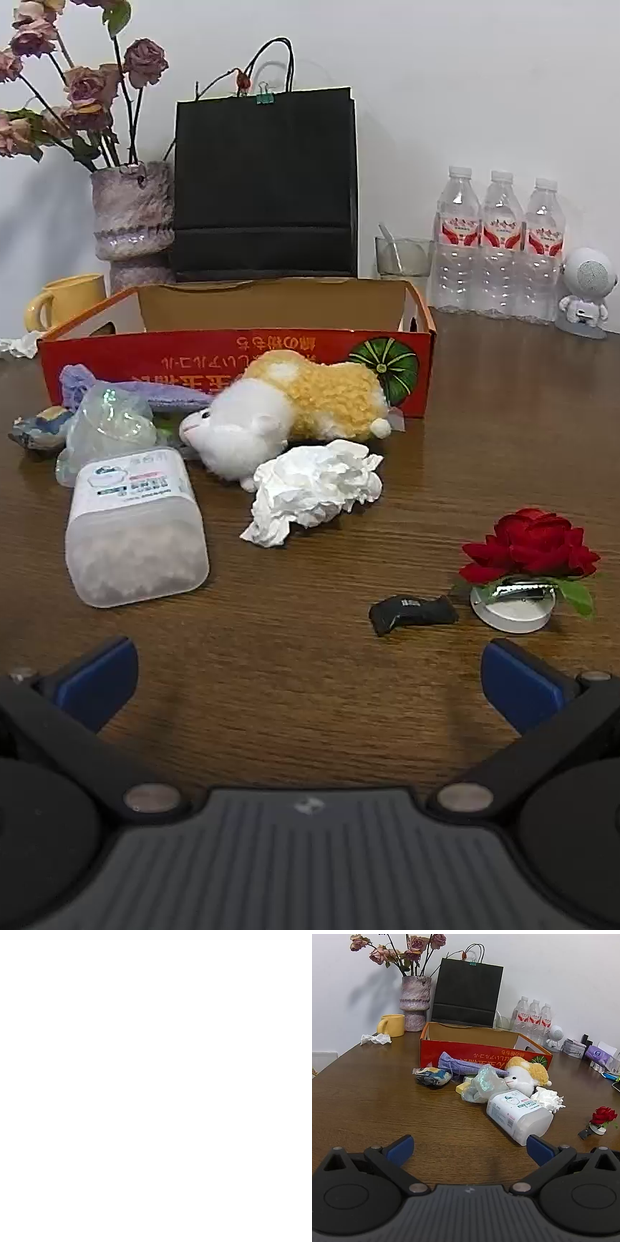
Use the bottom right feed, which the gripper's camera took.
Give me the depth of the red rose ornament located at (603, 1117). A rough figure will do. 26 cm
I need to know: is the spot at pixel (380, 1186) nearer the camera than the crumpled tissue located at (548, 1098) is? yep
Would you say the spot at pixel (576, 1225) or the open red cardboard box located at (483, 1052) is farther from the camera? the open red cardboard box located at (483, 1052)
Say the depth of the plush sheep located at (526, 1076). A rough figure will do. 33 cm
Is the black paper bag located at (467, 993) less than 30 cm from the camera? nope
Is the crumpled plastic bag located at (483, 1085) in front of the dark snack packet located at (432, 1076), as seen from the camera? yep
